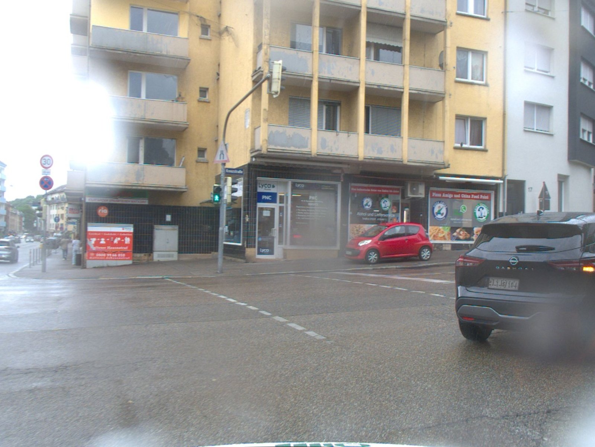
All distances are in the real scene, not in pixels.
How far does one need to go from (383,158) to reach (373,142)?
2.57 feet

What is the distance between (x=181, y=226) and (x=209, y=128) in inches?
189

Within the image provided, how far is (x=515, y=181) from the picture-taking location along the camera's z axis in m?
29.5

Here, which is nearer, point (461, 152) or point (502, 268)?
point (502, 268)

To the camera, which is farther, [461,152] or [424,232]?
[461,152]

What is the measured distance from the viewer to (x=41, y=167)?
82.7 ft

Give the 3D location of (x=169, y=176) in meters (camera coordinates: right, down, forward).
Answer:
(-5.94, -2.08, 27.77)

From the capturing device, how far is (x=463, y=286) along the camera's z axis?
6968 mm

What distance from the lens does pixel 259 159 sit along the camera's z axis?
23706 millimetres

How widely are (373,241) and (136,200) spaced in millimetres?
11999

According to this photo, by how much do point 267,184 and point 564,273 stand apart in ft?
62.8

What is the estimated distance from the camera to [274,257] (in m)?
25.1

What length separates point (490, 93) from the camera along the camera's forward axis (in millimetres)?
28220

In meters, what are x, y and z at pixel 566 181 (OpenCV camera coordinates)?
(14.13, -2.11, 31.65)

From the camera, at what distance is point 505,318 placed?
21.0 ft

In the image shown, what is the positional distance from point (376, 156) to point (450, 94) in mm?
4537

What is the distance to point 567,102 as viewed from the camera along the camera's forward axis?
31.3m

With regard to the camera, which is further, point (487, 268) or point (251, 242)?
point (251, 242)

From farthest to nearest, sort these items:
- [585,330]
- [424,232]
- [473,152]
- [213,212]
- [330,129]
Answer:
[213,212], [473,152], [330,129], [424,232], [585,330]

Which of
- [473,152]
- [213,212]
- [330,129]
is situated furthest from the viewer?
[213,212]

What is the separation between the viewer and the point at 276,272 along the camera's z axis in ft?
67.3

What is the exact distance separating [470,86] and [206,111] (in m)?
12.6

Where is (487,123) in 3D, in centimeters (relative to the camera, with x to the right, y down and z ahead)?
(892, -448, 2828)
